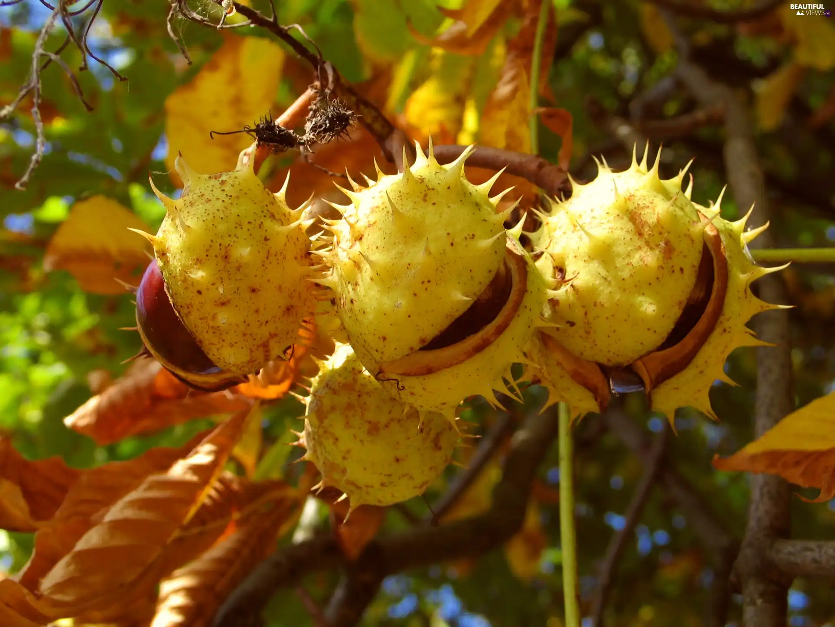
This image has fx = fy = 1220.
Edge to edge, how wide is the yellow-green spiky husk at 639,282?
~5.5 cm.
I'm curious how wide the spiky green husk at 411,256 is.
~4.7 cm.
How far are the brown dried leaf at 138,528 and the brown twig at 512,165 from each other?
~13.1 cm.
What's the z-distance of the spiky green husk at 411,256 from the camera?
~24.7 cm.
